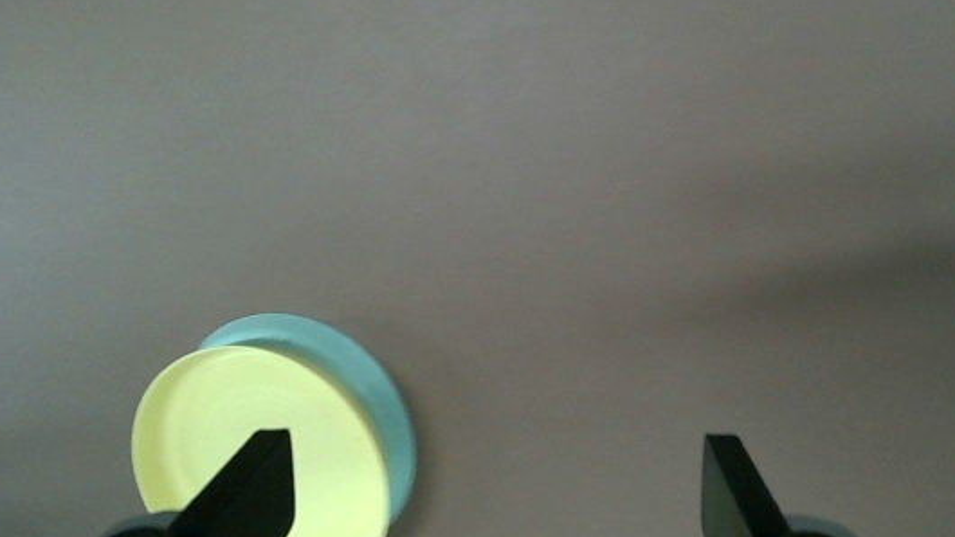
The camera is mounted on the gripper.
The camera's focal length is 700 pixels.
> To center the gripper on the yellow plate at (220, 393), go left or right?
left
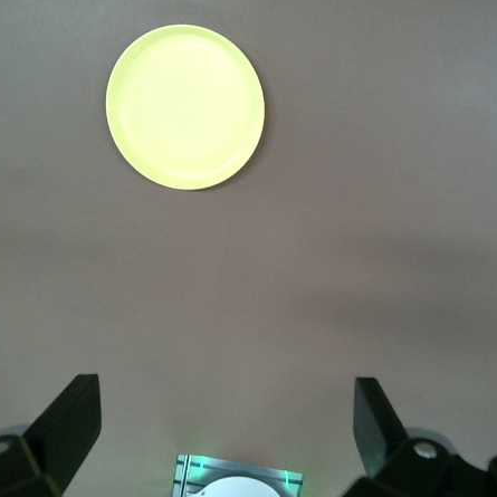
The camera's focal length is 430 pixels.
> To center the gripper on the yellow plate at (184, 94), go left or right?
left
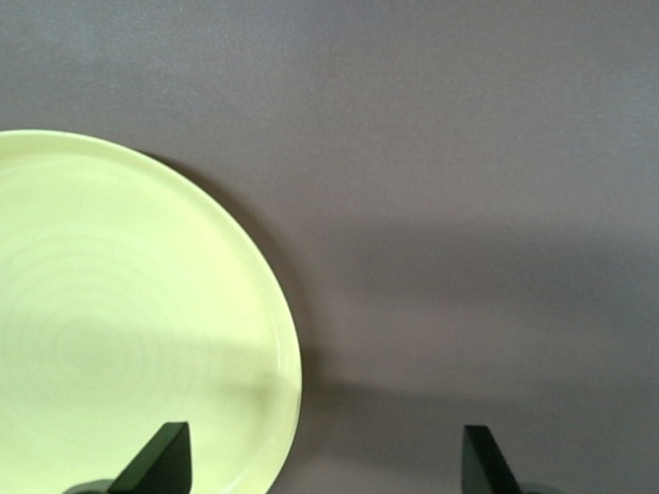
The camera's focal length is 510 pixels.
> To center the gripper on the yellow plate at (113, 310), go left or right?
left
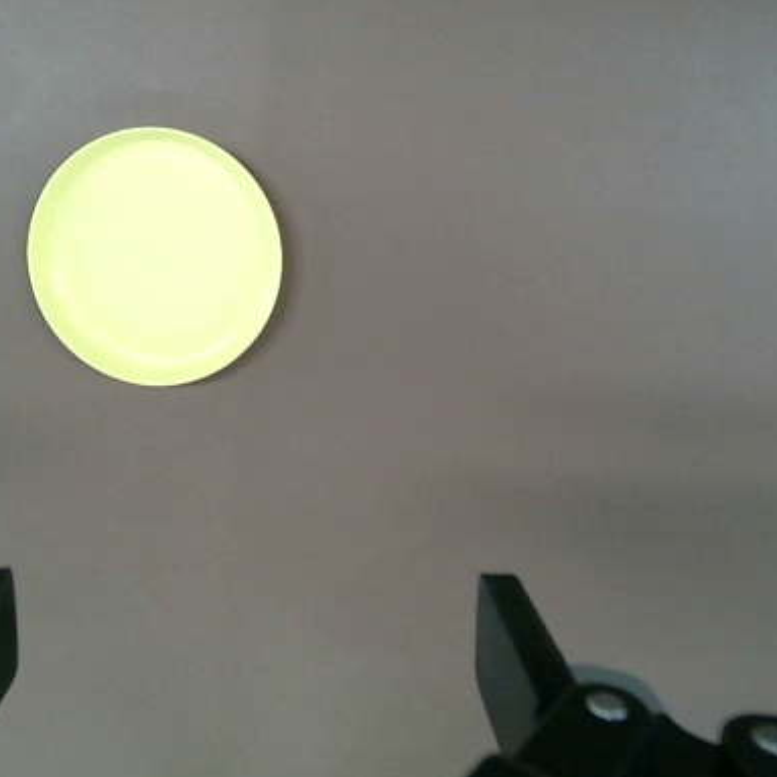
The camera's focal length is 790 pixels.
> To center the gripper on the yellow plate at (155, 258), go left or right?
left
